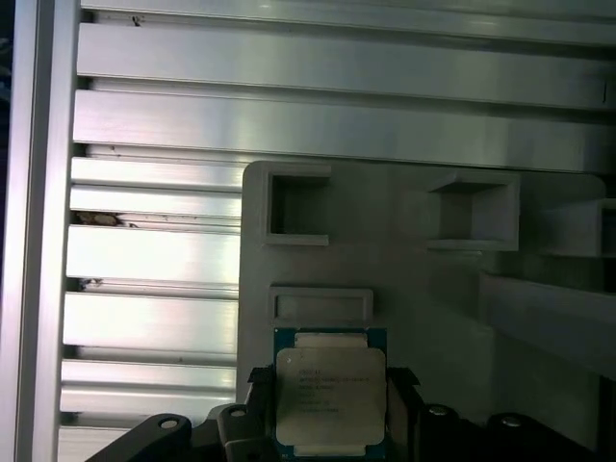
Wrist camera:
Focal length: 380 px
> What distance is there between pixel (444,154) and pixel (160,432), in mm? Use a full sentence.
The Euclidean distance from pixel (444,154) to pixel (160,432) measures 204 millimeters.
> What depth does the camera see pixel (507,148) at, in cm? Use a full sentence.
Pixel (507,148) lies at roughly 22.9 centimeters from the camera.
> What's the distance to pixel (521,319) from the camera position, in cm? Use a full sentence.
Relative to the camera, pixel (521,319) sits at a depth of 18.6 centimeters.
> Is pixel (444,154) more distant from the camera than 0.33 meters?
nope
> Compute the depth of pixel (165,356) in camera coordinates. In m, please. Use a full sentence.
The camera is separated from pixel (165,356) by 0.225 meters.
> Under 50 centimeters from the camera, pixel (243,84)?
yep
